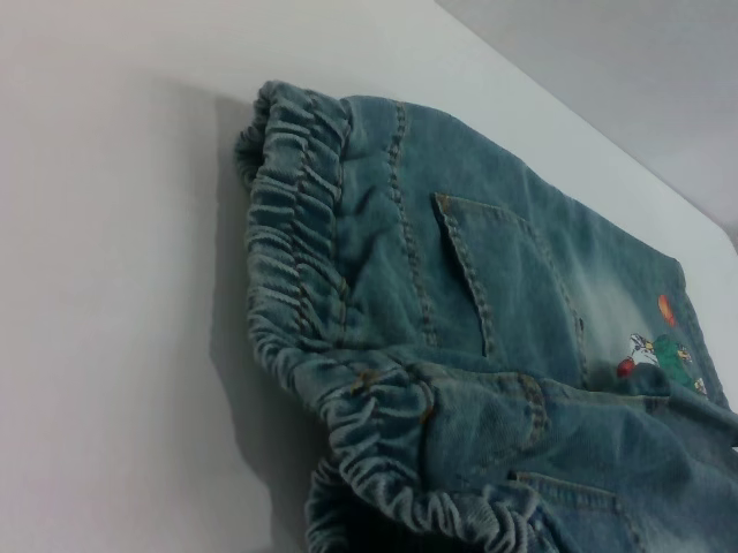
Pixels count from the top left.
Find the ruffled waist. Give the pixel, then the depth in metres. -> 313,324, 0.219 m
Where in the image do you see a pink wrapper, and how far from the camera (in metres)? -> I can't spot any pink wrapper.
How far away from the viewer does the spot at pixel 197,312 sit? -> 0.213 m.
